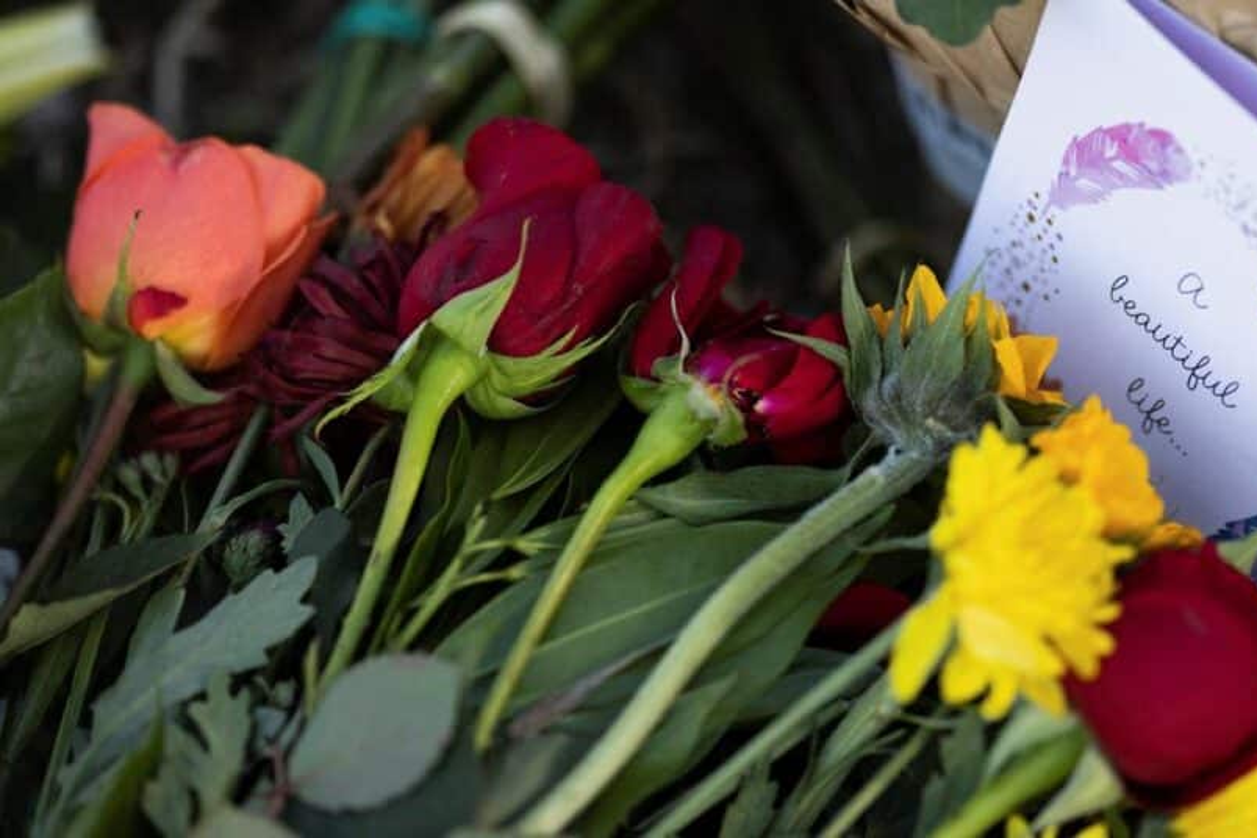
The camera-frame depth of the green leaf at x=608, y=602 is 575 millimeters.
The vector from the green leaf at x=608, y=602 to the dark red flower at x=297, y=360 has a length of 120 millimeters.
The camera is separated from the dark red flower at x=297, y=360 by 628 millimeters.
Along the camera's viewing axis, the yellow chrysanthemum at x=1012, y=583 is 503 millimeters out.
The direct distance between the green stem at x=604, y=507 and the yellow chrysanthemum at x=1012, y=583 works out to 125 millimeters.
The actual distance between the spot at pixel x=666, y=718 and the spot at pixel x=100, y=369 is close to 229 millimeters.
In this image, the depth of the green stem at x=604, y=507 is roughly 583 millimeters.
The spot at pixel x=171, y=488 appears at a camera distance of 675 millimeters.
